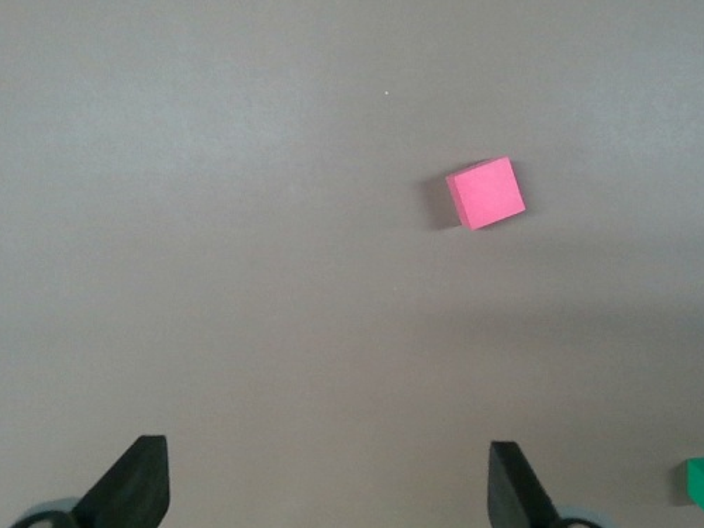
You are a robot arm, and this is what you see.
How far away does the spot at <240, 164> sit from the point where this was shot in inches? Answer in JSON.
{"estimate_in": 25}

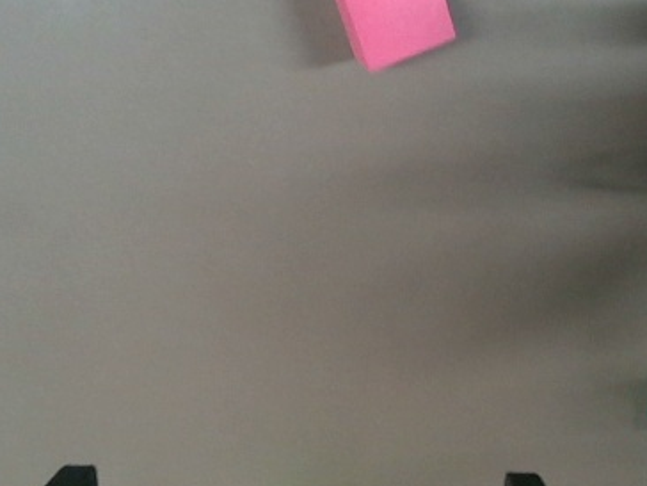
How far away does the spot at <452, 70> sit from the point where this was shot in inches? Answer in JSON.
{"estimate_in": 20}

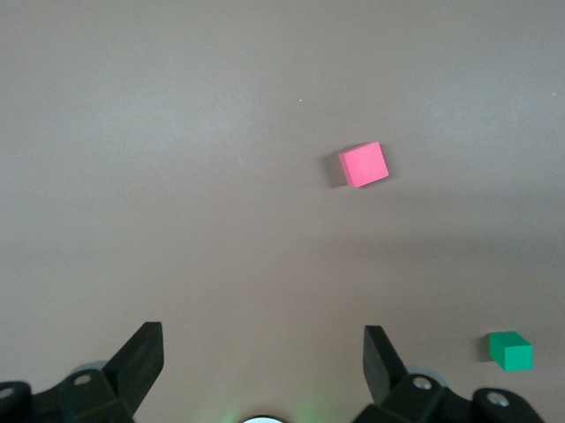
How far away does the spot at <56, 119> sit from the point where this was shot in inches? Answer in JSON.
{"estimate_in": 24}

